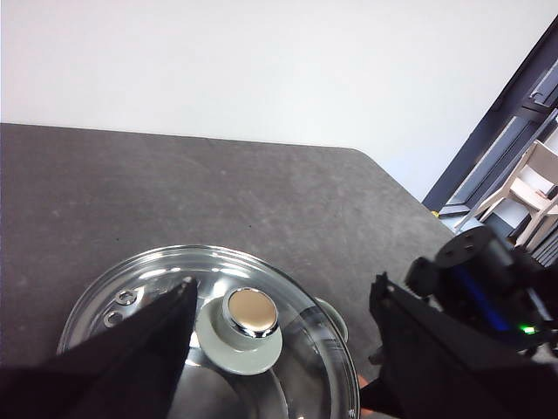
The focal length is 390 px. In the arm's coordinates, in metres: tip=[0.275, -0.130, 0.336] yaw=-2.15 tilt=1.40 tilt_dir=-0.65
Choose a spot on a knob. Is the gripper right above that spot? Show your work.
Knob: at (252, 312)
Where the gripper would land: below the image
Gap right in the image ≈ 0.025 m
Gap up in the image ≈ 0.112 m
Image right, in the arm's axes = (cos(yaw), sin(yaw)) = (cos(-2.15), sin(-2.15)) = (-0.547, -0.837)
Image up, in the arm's axes = (-sin(yaw), cos(yaw)) = (0.837, -0.547)
Move = gap right · image right + gap up · image up = 0.025 · (-0.547, -0.837) + 0.112 · (0.837, -0.547) = (0.080, -0.082) m
New position = tip + move = (0.275, -0.130) + (0.080, -0.082) = (0.355, -0.212) m
Distance to move = √(0.080² + (-0.082)²) = 0.115 m
Lined up (within 0.02 m)? 0.115 ≥ 0.02, so no
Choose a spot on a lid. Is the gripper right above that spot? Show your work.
Lid: at (147, 288)
Where the gripper would land: below the image
Gap right in the image ≈ -0.058 m
Gap up in the image ≈ 0.177 m
Image right, in the arm's axes = (cos(yaw), sin(yaw)) = (cos(-2.15), sin(-2.15)) = (-0.547, -0.837)
Image up, in the arm's axes = (-sin(yaw), cos(yaw)) = (0.837, -0.547)
Move = gap right · image right + gap up · image up = -0.058 · (-0.547, -0.837) + 0.177 · (0.837, -0.547) = (0.180, -0.048) m
New position = tip + move = (0.275, -0.130) + (0.180, -0.048) = (0.455, -0.178) m
Distance to move = √(0.180² + (-0.048)²) = 0.186 m
Lined up (within 0.02 m)? 0.186 ≥ 0.02, so no
